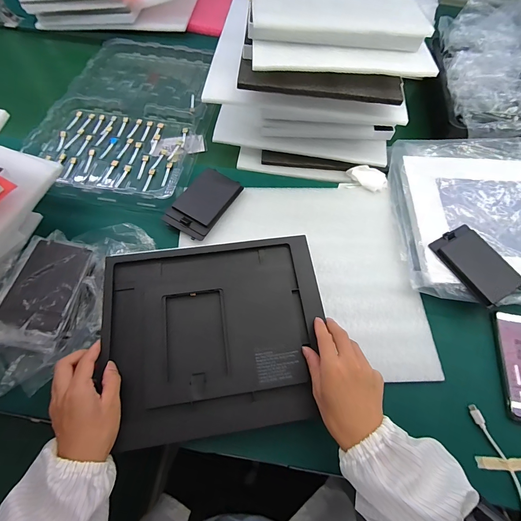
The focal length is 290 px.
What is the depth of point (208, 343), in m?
0.377
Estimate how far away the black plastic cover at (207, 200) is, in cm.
49.7
